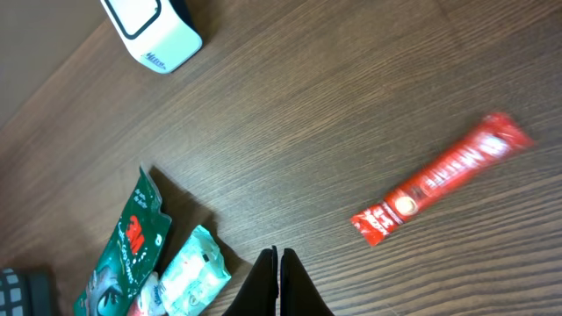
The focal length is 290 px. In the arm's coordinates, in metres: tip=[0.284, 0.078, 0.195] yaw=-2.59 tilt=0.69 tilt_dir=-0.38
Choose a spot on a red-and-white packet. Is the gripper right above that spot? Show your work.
Red-and-white packet: pixel (496, 139)
Going straight down, the gripper lands at: (369, 214)
Error right in the image ≈ 0.103 m
Error up in the image ≈ 0.066 m
Image right, in the arm's axes = (cos(yaw), sin(yaw)) = (cos(-2.59), sin(-2.59)) = (-0.852, -0.524)
Image up, in the arm's axes = (-sin(yaw), cos(yaw)) = (0.524, -0.852)
Move = error right · image right + error up · image up = 0.103 · (-0.852, -0.524) + 0.066 · (0.524, -0.852) = (-0.053, -0.110) m
Goal = tip + move = (0.284, 0.078) + (-0.053, -0.110) = (0.231, -0.032) m
Distance to move = √((-0.053)² + (-0.110)²) = 0.122 m
Lined up (within 0.02 m)? 0.122 ≥ 0.02, so no
